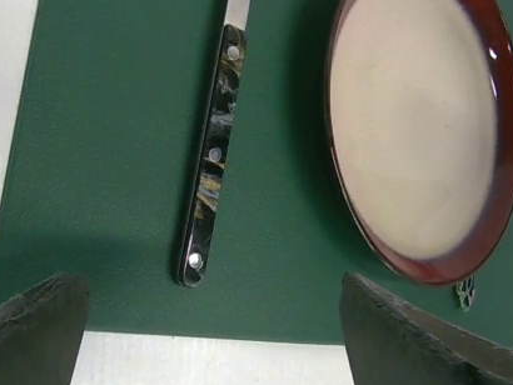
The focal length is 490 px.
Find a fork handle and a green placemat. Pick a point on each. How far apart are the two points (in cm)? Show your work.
Fork handle: pixel (202, 213), depth ≈ 21.0 cm
Green placemat: pixel (132, 1), depth ≈ 20.1 cm
Difference across the image ≈ 9.1 cm
Depth difference = 21.0 - 20.1 = 0.9 cm
Total distance = sqrt(difference across the image^2 + depth difference^2) = sqrt(9.1^2 + 0.9^2) = 9.1 cm
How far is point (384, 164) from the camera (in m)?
0.279
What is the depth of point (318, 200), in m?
0.261
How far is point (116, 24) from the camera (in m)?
0.197
